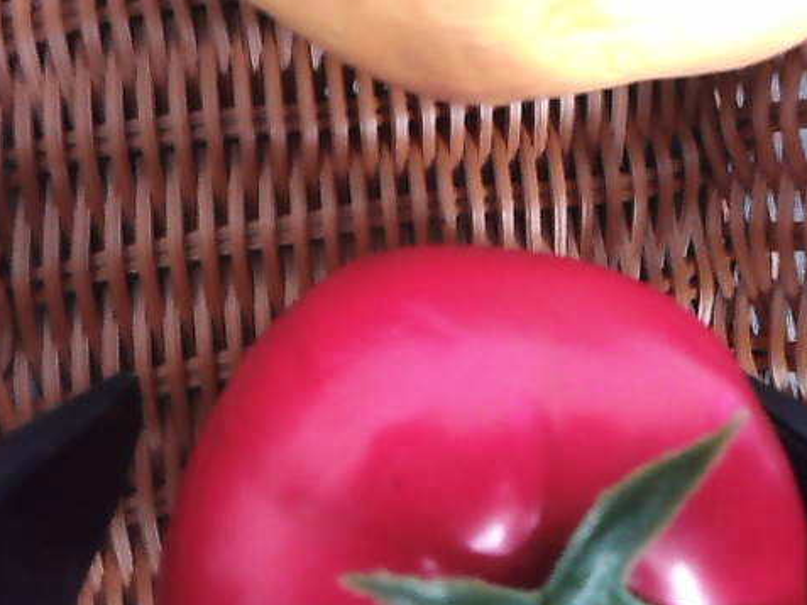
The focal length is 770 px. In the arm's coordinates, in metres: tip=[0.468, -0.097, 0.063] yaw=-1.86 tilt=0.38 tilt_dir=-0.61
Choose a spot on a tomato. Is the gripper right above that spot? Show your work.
Tomato: pixel (483, 441)
Going straight down, the gripper lands at: (433, 388)
Gap right in the image ≈ -0.001 m
Gap up in the image ≈ 0.006 m, ignoring height (the point only appears below the landing spot because of the viewpoint)
Image right, in the arm's axes = (cos(yaw), sin(yaw)) = (cos(-1.86), sin(-1.86)) = (-0.285, -0.958)
Image up, in the arm's axes = (-sin(yaw), cos(yaw)) = (0.958, -0.285)
Move = gap right × image right + gap up × image up = -0.001 × (-0.285, -0.958) + 0.006 × (0.958, -0.285) = (0.006, -0.001) m
Goal = tip + move = (0.468, -0.097) + (0.006, -0.001) = (0.474, -0.098) m
Distance to move = √(0.006² + (-0.001)²) = 0.006 m
Lined up (within 0.02 m)? 0.006 < 0.02, so yes
